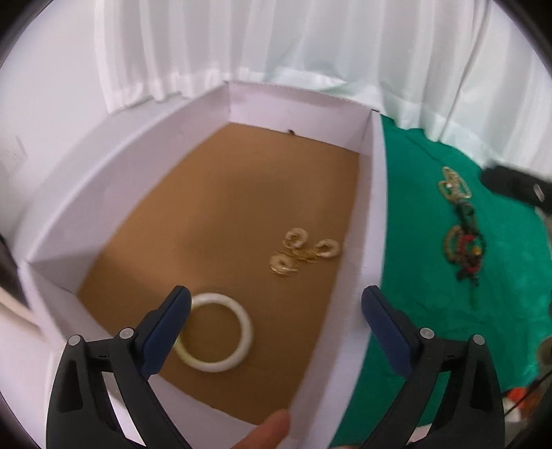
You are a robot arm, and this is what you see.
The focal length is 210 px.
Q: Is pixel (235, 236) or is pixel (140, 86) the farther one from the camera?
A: pixel (140, 86)
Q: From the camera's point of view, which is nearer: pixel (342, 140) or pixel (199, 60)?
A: pixel (342, 140)
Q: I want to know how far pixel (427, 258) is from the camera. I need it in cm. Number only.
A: 25.4
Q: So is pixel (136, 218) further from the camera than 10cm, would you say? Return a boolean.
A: true
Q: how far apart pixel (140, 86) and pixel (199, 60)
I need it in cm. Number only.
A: 27.8
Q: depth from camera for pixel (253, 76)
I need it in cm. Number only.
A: 49.1
